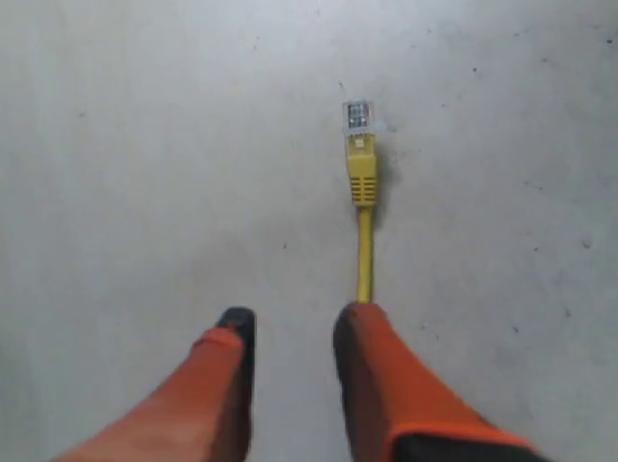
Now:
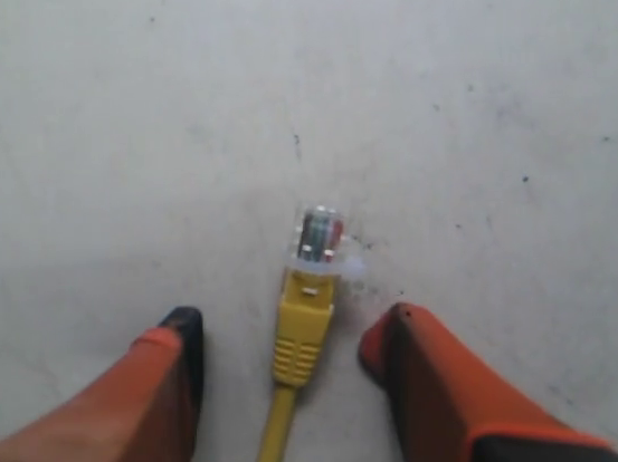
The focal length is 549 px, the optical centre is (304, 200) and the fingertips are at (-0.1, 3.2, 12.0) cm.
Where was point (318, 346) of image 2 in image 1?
[374, 178]
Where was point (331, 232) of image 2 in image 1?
[362, 109]
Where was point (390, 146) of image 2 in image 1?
[393, 73]
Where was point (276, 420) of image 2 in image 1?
[363, 233]
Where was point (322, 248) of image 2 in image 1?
[360, 119]
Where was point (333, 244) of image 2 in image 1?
[365, 115]
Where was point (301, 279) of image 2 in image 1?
[353, 139]
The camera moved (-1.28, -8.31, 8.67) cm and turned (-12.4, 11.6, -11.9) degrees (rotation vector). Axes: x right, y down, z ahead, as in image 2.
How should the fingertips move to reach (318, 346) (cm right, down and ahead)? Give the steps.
Same point in image 1: (374, 178)
Lens distortion: small
With the camera's turn undone = (374, 178) rotated by (12.4, -11.6, 11.9) degrees = (279, 61)
Disparity in y = 61 - 346 = -285 px
Pixels from centre = 61 - 200 = -139 px
Depth = (focal length × move down - pixels from centre × move ahead) / disparity = (549 × (-8.31) - (-139) × 8.67) / (-285) = (-4562.19 - (-1205.13)) / (-285) = -3357.06 / (-285) = 11.8 cm
Right of the camera = (x - centre x) × depth / focal length = (318 - 304) × 11.8 / 549 = 0.3 cm
Down from the camera = (y - centre y) × depth / focal length = (346 - 200) × 11.8 / 549 = 3.1 cm
Offset = (right, down, depth) - fingertips = (0.3, 3.1, 11.8) - (-0.1, 3.2, 12.0) = (0.4, -0.1, -0.2) cm
Between the fingers? yes
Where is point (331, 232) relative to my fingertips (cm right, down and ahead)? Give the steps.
Same point in image 1: (362, 109)
Lens distortion: small
With the camera's turn undone = (362, 109) rotated by (12.4, -11.6, 11.9) degrees = (282, -15)
Disparity in y = -15 - 232 = -247 px
Pixels from centre = -15 - 200 = -215 px
Depth = (focal length × move down - pixels from centre × move ahead) / disparity = (549 × (-8.31) - (-215) × 8.67) / (-247) = (-4562.19 - (-1864.05)) / (-247) = -2698.14 / (-247) = 10.9 cm
Right of the camera = (x - centre x) × depth / focal length = (331 - 304) × 10.9 / 549 = 0.5 cm
Down from the camera = (y - centre y) × depth / focal length = (232 - 200) × 10.9 / 549 = 0.6 cm
Offset = (right, down, depth) - fingertips = (0.5, 0.6, 10.9) - (-0.1, 3.2, 12.0) = (0.6, -2.6, -1.1) cm
Between the fingers? no
